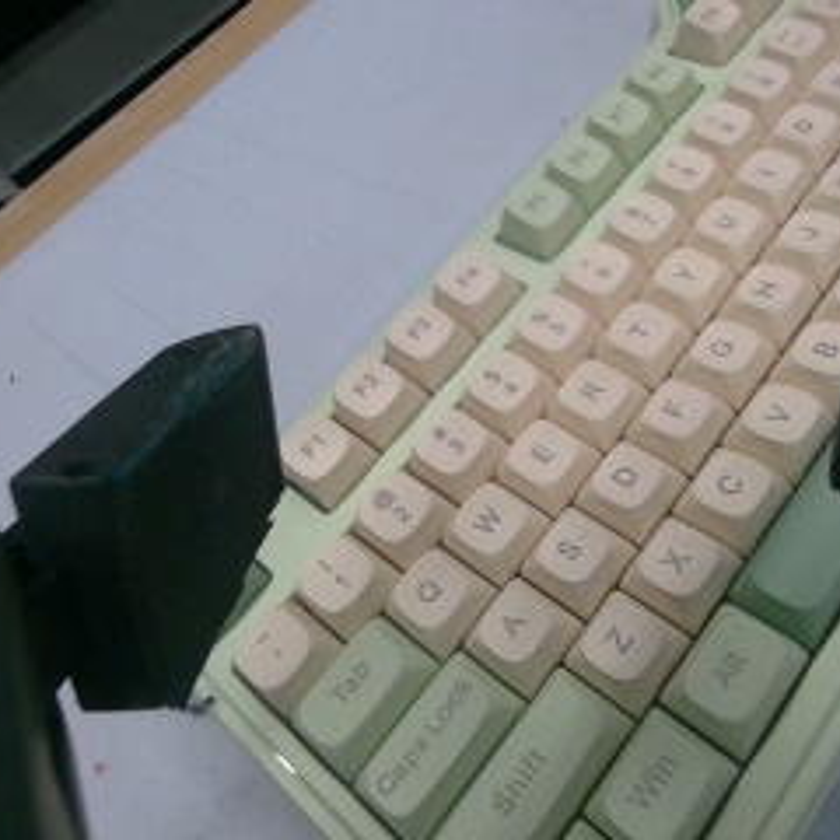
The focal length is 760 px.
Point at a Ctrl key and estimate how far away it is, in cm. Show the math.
Pixel: (439, 743)
Endpoints: (402, 722), (469, 772)
Span in the image = √((469 - 402)² + (772 - 722)²) = 84 px
Physical span ≈ 1.6 cm
Distance from the camera = focal length · physical span / span in the image = 760 · 1.6 / 84 = 14.5 cm
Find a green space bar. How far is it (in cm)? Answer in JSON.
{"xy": [810, 561], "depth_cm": 13.9}
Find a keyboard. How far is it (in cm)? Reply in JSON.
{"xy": [572, 638], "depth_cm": 14.8}
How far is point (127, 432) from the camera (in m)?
0.075
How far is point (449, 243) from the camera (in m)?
0.261
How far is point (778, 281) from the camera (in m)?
0.174
